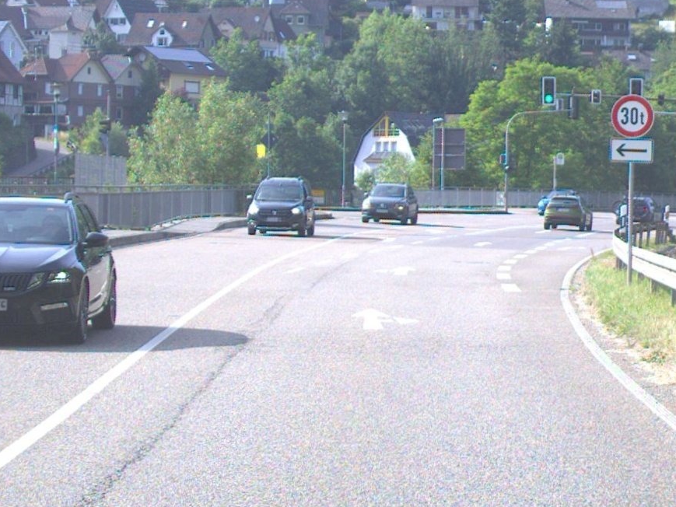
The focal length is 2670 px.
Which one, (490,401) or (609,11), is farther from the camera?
(609,11)

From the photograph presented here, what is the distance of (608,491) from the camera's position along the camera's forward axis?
44.5 ft

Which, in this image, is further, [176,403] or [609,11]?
[609,11]

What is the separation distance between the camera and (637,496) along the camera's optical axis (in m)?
13.5

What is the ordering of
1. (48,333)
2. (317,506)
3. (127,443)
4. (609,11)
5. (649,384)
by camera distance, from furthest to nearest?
1. (609,11)
2. (48,333)
3. (649,384)
4. (127,443)
5. (317,506)

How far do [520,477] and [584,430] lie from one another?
289cm

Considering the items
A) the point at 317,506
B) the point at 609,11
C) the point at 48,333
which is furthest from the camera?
the point at 609,11

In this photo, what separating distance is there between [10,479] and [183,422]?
11.4ft

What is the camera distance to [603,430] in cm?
1720

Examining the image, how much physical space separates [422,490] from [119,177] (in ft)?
211

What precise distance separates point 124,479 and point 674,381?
315 inches

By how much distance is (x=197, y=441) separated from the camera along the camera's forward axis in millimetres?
16273

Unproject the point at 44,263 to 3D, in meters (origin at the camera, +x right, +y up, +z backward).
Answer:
(-2.88, -0.09, -26.34)

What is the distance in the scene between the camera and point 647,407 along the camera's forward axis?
1884 centimetres

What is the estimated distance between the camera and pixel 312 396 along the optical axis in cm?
1995

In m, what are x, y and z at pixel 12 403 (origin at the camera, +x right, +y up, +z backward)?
(-2.30, -1.06, -18.93)

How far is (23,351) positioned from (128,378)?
3432mm

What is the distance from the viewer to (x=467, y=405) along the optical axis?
1899cm

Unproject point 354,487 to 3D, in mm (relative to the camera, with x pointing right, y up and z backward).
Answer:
(87, -1212, -13893)

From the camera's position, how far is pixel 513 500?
43.2 ft

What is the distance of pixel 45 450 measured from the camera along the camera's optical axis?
15.7 m

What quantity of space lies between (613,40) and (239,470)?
2265 cm

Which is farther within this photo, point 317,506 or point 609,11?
point 609,11
